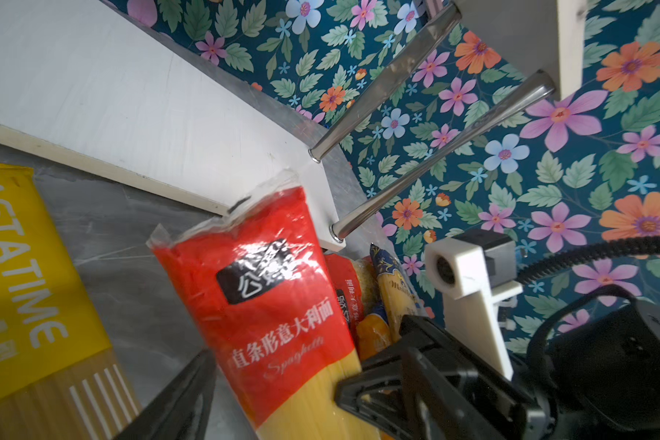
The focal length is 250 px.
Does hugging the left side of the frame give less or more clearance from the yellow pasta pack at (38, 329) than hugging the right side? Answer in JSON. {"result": "less"}
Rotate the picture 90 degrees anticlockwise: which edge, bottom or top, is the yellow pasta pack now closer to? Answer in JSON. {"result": "bottom"}
